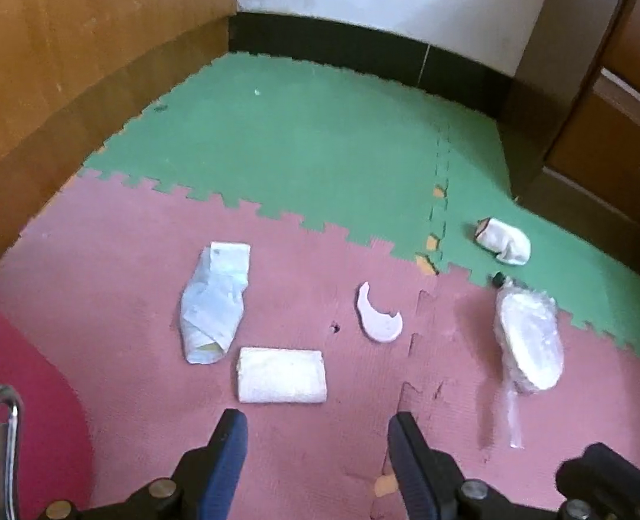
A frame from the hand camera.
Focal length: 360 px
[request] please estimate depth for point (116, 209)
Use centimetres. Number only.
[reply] 43.1
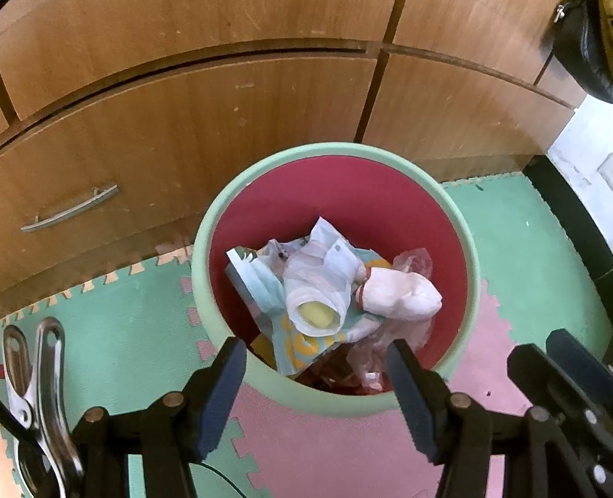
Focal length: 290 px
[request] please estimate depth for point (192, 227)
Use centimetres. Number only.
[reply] 43.7
